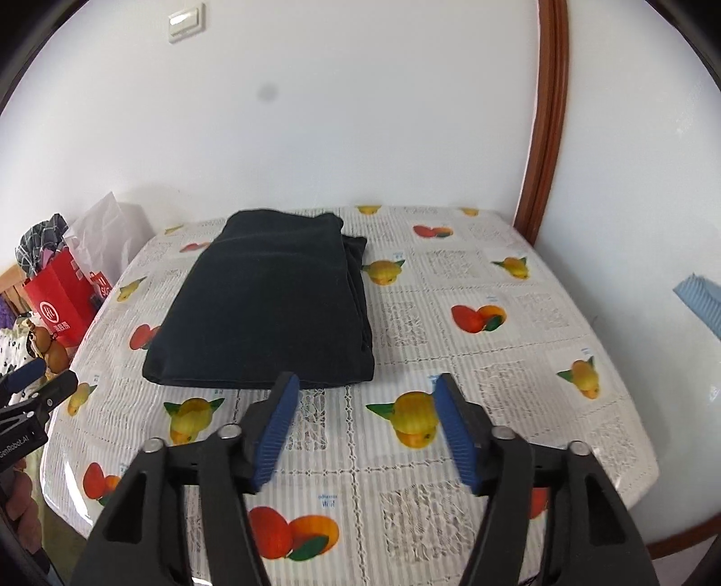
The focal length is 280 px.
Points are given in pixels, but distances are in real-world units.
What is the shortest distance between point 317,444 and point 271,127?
600mm

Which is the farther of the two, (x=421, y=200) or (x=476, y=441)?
(x=421, y=200)

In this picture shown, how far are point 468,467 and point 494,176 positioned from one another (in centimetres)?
74.3

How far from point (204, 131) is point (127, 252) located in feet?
1.20

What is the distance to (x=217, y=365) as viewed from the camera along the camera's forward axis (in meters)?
0.25

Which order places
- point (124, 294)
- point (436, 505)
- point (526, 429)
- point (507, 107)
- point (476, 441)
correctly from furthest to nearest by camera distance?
1. point (507, 107)
2. point (124, 294)
3. point (526, 429)
4. point (436, 505)
5. point (476, 441)

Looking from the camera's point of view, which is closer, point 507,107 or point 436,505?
point 436,505

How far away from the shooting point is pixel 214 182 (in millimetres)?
549

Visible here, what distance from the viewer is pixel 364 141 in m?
0.55

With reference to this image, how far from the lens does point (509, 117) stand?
1.692ft

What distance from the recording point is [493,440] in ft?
0.24

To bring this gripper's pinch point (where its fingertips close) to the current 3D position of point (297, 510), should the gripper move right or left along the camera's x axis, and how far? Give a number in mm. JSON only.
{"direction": "left", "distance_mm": 58}

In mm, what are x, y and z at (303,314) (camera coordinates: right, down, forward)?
(-67, 10, 304)

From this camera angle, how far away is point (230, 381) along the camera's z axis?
0.24 meters

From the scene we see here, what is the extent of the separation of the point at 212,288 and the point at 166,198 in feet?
1.41

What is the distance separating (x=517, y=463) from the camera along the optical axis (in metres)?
0.06

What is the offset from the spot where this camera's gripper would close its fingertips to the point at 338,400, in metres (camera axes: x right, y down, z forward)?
(-0.027, 0.061, 0.144)

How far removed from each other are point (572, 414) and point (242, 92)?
0.79 meters

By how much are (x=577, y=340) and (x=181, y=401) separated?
0.52m

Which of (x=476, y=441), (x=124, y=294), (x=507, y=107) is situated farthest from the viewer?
(x=507, y=107)

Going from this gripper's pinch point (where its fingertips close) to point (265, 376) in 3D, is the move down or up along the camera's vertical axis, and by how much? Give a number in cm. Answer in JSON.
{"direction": "down", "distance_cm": 3.0}

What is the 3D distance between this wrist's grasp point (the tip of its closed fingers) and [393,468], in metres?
0.15

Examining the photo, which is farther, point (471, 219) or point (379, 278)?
point (471, 219)

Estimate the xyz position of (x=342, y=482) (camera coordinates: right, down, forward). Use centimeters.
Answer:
(-1.9, 15.5, 21.0)

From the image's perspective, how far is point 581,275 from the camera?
474mm

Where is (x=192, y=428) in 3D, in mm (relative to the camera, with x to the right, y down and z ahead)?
(-182, 131, 235)

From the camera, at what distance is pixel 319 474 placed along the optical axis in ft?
0.70
